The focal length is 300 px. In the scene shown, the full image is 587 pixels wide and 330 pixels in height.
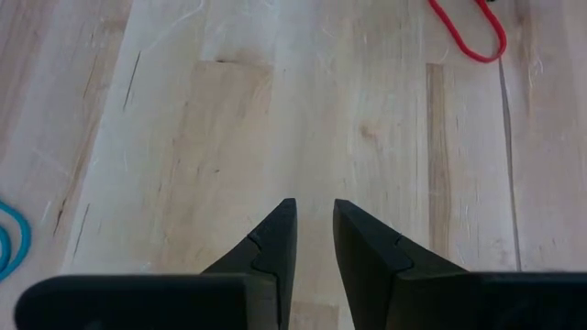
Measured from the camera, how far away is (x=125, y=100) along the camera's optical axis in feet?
0.53

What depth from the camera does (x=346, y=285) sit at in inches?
3.65

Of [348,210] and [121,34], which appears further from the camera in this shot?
[121,34]

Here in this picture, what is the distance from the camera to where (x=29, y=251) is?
0.468 feet

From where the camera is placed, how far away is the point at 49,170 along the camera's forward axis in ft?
0.50

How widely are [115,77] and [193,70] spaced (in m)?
0.04

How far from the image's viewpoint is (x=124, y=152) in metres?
0.16

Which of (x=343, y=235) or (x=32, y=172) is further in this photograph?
(x=32, y=172)

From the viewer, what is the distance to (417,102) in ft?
0.55

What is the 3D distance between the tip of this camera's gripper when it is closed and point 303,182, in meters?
0.05

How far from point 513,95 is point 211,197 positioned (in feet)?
0.58

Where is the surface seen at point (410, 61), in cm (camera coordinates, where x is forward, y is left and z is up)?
(17.3, -6.9, 5.9)

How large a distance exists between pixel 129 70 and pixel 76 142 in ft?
0.16

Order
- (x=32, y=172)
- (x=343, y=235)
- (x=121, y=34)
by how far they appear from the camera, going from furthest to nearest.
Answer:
(x=121, y=34)
(x=32, y=172)
(x=343, y=235)

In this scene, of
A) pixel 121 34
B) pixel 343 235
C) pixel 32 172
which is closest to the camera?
pixel 343 235

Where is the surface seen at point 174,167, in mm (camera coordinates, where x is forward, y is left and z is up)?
(155, 61, -2)

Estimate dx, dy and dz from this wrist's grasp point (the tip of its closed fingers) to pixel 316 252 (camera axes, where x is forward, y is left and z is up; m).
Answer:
(0.037, -0.001, -0.025)

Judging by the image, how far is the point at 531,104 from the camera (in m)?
0.17

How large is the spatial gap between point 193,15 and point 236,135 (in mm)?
81

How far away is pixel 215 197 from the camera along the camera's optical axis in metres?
0.15

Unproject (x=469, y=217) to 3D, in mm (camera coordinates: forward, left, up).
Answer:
(152, -90, -28)

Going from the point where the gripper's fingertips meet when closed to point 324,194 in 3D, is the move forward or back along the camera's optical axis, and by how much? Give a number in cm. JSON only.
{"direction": "forward", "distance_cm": 4.4}

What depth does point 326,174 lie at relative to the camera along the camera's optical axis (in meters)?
0.16

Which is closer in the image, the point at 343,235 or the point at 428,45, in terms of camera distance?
the point at 343,235

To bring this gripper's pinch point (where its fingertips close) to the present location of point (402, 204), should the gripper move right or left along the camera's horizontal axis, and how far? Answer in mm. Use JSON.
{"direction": "right", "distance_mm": 46}

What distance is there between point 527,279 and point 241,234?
12.5 centimetres
